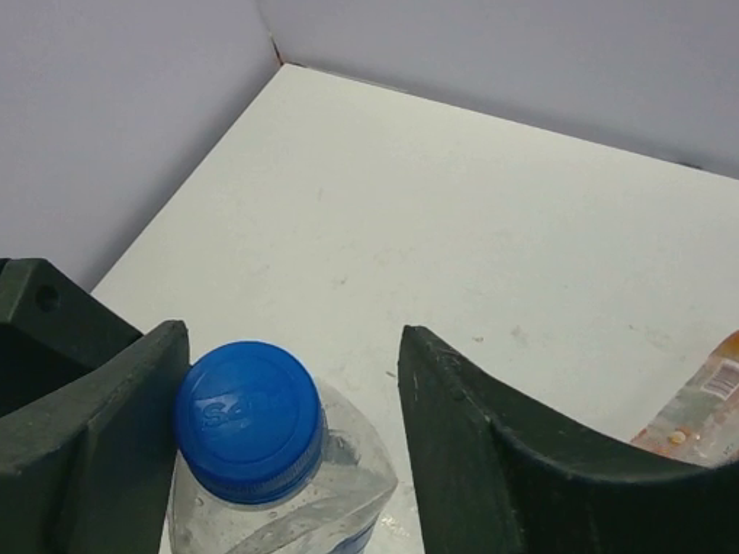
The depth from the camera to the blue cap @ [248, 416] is 12.1 cm.
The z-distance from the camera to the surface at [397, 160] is 78.1 cm.
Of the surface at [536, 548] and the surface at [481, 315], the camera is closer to the surface at [536, 548].
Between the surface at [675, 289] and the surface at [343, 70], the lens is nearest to the surface at [675, 289].
